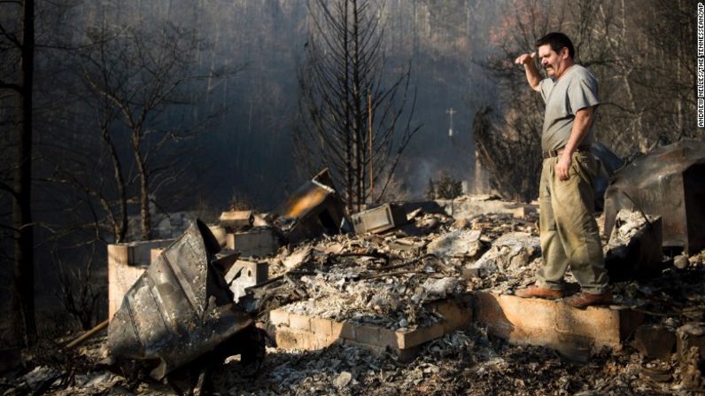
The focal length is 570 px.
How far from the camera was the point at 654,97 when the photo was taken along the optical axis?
19453 mm

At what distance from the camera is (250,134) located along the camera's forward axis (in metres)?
40.6

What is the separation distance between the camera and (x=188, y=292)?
139 inches

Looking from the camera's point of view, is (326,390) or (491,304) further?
(491,304)

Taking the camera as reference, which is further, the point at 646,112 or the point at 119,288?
the point at 646,112

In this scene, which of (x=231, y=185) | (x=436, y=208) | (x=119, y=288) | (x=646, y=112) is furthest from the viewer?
(x=231, y=185)

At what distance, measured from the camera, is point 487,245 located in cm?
549

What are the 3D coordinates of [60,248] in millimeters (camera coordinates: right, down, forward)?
(-11160, 1930, 21781)

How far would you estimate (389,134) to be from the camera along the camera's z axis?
41.8 feet

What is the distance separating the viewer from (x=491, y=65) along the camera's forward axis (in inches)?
876

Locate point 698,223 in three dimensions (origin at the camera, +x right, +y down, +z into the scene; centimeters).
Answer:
(294, 22, 484)

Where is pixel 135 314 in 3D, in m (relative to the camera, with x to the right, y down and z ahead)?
(-1.39, 0.75, 3.65)

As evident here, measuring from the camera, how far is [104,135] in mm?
12922

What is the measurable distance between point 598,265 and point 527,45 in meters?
16.2

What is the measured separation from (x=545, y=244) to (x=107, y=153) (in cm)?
2558

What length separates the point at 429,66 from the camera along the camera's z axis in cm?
5528

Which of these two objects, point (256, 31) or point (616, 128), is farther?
point (256, 31)

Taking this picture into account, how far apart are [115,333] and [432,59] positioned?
179ft

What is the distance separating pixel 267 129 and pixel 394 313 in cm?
3814

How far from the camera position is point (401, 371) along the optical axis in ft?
12.0

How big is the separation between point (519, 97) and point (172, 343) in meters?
20.7

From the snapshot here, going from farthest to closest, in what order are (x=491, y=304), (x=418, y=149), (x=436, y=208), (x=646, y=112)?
(x=418, y=149) > (x=646, y=112) > (x=436, y=208) > (x=491, y=304)

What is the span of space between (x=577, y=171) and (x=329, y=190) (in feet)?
18.0
